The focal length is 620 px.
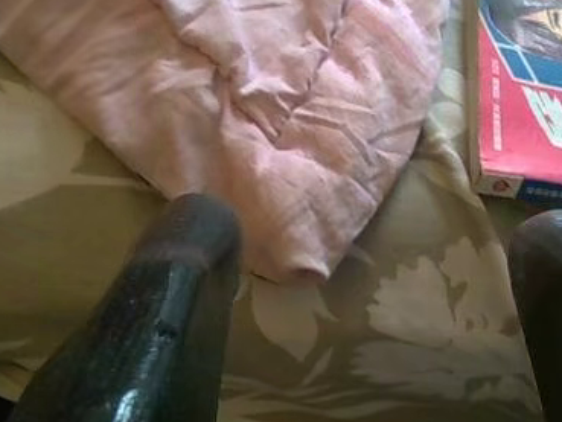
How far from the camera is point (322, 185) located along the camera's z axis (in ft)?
0.71

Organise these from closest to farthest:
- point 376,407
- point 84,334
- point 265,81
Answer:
point 84,334 < point 265,81 < point 376,407

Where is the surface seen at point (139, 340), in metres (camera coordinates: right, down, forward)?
(-0.014, 0.013, 0.062)

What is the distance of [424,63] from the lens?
9.60 inches

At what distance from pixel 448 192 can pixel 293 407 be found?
0.13 metres

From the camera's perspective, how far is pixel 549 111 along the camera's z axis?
0.791 feet

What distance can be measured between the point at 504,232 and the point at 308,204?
0.08 metres

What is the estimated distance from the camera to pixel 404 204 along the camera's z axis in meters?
0.24

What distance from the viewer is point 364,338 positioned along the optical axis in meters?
0.24

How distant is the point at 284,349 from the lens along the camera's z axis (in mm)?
254

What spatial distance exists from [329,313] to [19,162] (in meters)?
0.13

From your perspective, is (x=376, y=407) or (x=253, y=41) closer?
(x=253, y=41)

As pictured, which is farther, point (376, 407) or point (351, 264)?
point (376, 407)

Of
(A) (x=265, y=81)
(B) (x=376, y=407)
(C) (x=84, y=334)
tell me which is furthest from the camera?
(B) (x=376, y=407)

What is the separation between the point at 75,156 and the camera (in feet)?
0.78

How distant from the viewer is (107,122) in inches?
9.11

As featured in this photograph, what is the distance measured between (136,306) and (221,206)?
0.03 meters

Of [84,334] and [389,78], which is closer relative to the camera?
[84,334]

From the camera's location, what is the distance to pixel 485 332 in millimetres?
238

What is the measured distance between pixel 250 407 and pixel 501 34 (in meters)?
0.21

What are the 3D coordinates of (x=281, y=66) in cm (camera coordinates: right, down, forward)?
(0.0, -5.5, 23.2)

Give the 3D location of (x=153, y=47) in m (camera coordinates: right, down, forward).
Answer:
(-0.047, -0.061, 0.231)

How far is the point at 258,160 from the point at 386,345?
92 mm
